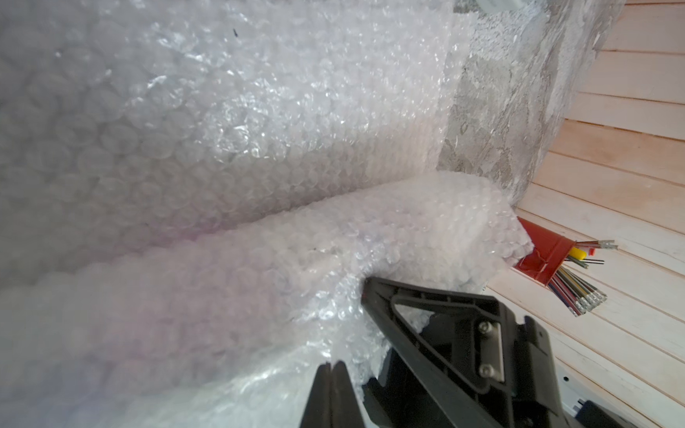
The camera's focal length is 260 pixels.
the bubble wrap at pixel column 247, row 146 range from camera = 119mm
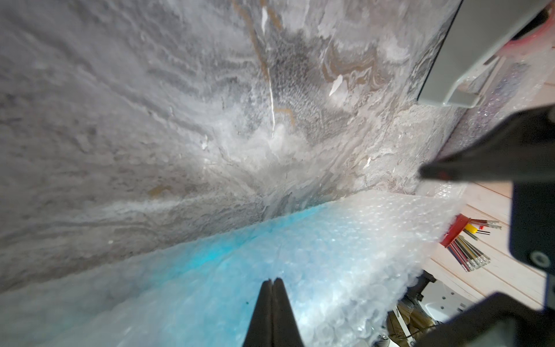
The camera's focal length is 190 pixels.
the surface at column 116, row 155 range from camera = 70mm
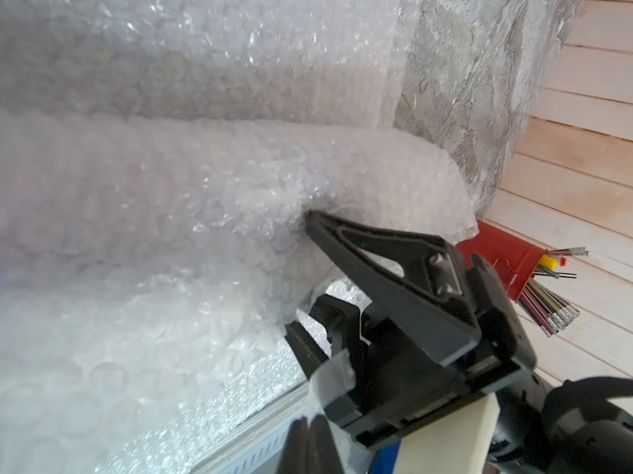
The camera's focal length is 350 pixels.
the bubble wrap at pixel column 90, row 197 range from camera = 96mm
